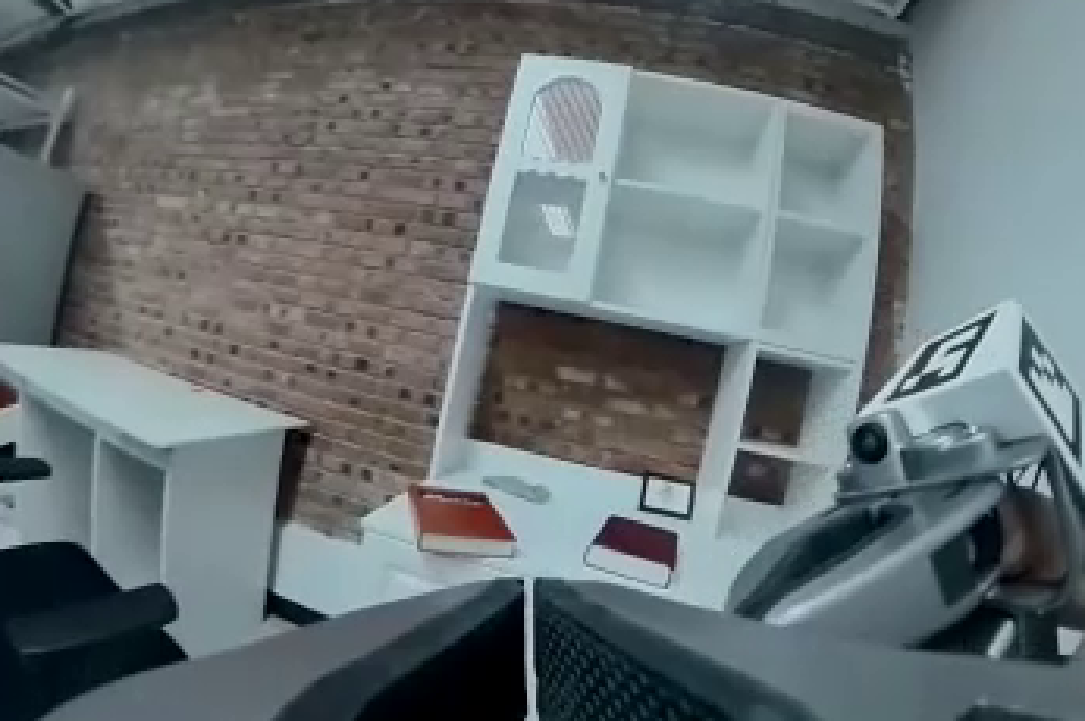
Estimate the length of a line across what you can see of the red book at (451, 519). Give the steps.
True span ~ 17.1 cm
Endpoints: (416, 517), (507, 524)
Span in pixels = sqrt((507 - 416)**2 + (524 - 517)**2) = 91 px
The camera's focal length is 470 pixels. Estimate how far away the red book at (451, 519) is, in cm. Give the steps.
Depth = focal length * true span / span in pixels = 470 * 17.1 / 91 = 88.3 cm
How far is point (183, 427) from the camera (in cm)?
110.9
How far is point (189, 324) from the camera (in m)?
1.667
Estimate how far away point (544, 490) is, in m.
1.228
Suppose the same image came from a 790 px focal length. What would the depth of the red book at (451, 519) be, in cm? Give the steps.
Depth = focal length * true span / span in pixels = 790 * 17.1 / 91 = 148.5 cm
